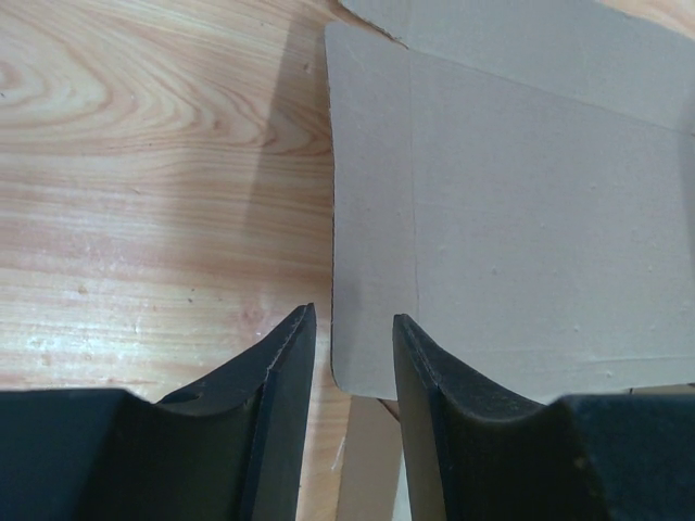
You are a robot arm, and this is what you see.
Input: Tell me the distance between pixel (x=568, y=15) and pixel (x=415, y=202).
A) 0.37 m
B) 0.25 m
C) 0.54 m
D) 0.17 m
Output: D
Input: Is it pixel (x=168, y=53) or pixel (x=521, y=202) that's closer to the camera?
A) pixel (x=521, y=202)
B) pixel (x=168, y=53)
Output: B
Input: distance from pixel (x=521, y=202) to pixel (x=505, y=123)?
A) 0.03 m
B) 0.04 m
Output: B
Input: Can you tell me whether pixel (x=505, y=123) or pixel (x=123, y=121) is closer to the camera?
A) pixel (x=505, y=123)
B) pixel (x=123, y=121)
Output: B
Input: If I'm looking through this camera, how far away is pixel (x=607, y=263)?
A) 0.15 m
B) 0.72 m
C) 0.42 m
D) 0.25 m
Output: D
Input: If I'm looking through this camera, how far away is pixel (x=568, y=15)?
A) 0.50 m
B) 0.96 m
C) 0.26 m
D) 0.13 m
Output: C
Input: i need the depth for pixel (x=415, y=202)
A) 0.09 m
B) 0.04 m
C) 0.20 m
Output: C
